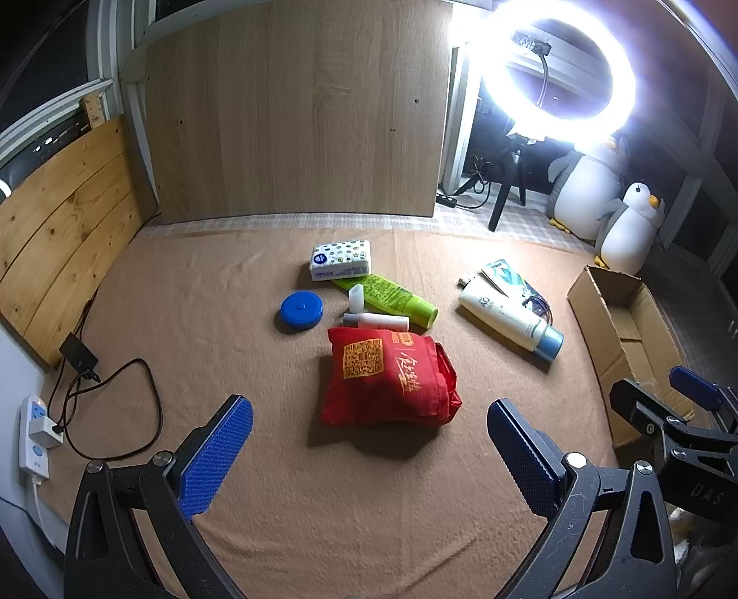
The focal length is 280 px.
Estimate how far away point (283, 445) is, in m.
0.24
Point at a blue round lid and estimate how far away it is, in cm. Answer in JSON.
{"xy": [300, 311], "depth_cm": 32.2}
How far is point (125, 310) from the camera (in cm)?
32.3
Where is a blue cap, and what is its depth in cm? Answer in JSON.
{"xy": [549, 344], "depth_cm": 29.0}
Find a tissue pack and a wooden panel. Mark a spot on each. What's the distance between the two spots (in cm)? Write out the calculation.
Tissue pack: pixel (340, 260), depth ~ 34.7 cm
Wooden panel: pixel (295, 110), depth ~ 36.1 cm
Difference across the image ~ 27.5 cm
Depth difference = 36.1 - 34.7 = 1.4 cm
Straight-line distance = sqrt(difference across the image**2 + depth difference**2) = sqrt(27.5**2 + 1.4**2) = 27.5 cm
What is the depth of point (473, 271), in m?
0.40
